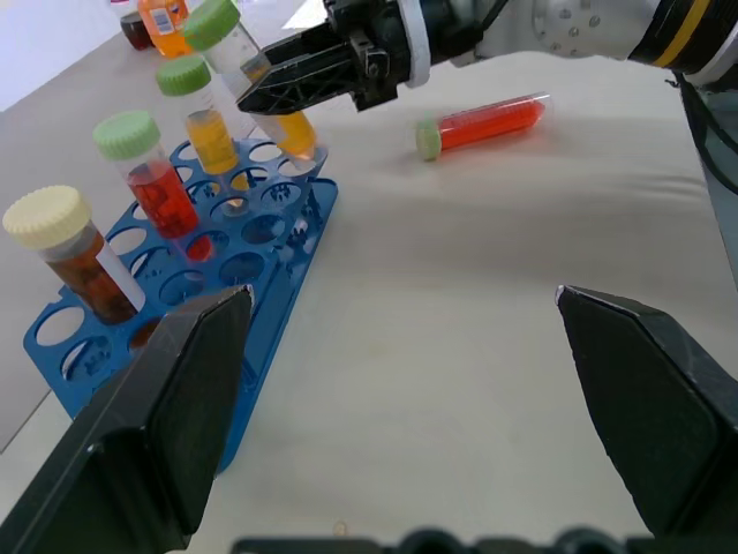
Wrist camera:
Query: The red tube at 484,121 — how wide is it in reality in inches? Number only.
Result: 1.1
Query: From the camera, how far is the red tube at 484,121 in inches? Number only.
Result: 15.0
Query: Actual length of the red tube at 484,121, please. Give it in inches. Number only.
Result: 4.4
